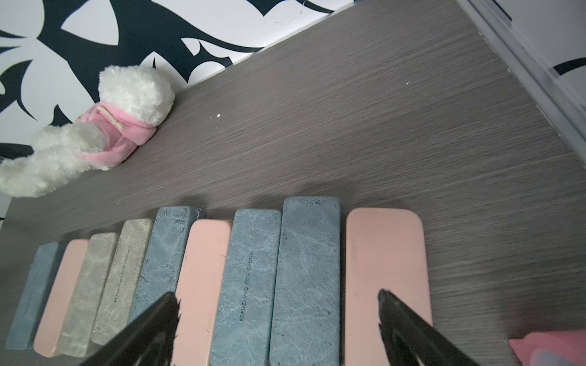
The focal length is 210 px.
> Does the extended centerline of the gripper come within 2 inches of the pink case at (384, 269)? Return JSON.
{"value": false}
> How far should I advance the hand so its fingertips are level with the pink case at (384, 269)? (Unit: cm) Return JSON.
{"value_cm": 7.2}
